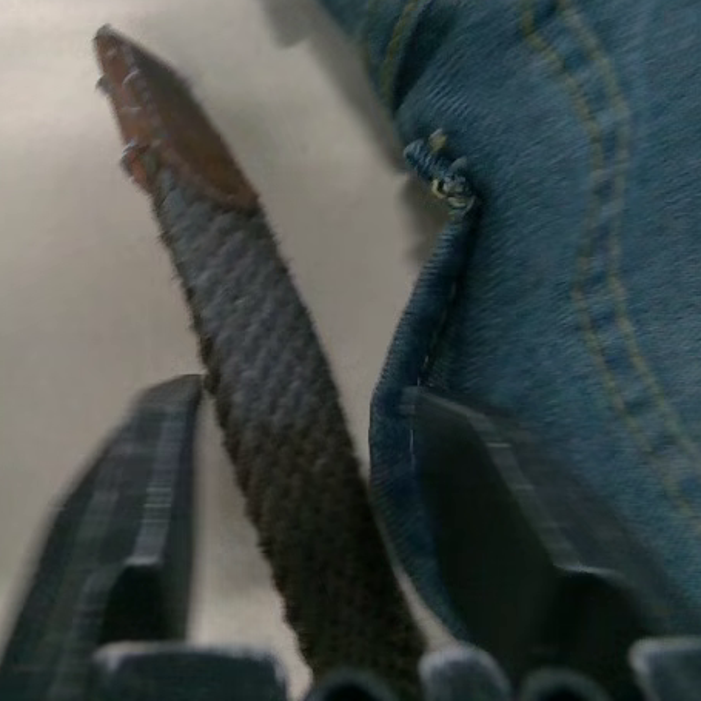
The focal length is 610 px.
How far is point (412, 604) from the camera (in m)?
0.093
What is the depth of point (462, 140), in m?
0.113
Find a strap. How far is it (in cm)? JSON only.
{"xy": [288, 442], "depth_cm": 8.7}
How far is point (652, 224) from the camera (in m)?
0.108
